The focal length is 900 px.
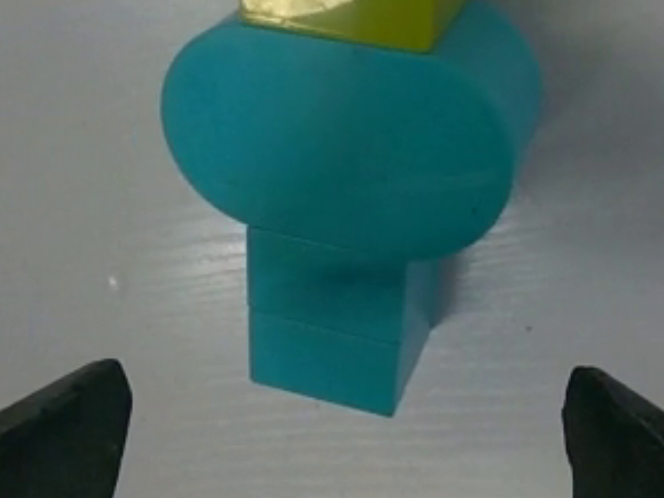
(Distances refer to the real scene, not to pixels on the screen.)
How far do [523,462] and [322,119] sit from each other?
0.10 meters

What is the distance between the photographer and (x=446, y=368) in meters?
0.20

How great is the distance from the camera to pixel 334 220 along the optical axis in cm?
15.6

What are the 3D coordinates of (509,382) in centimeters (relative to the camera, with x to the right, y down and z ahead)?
(4.0, 3.0, 19.9)

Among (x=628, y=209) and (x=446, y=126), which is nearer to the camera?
(x=446, y=126)

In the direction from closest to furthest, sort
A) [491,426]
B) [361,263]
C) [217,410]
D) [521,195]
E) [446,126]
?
1. [446,126]
2. [361,263]
3. [521,195]
4. [491,426]
5. [217,410]

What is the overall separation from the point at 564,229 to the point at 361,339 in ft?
0.16

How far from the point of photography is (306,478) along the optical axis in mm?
228

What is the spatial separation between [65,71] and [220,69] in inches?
2.86

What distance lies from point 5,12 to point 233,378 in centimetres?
10.0

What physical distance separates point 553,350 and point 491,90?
2.97 inches

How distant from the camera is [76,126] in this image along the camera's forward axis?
21.2 centimetres

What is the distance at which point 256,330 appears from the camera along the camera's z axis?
17.7 centimetres

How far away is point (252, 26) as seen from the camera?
0.472 ft

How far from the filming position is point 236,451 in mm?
232

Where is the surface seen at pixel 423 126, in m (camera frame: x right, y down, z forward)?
(0.014, -0.019, 0.141)

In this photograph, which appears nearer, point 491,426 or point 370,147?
point 370,147

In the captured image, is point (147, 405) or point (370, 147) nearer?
point (370, 147)

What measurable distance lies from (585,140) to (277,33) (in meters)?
0.07

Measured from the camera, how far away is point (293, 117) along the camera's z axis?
5.82 inches

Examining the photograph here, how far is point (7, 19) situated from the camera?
0.21m

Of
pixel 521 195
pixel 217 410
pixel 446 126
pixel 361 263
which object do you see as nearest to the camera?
pixel 446 126

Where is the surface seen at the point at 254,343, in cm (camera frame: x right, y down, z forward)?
(-1.5, 1.9, 17.9)
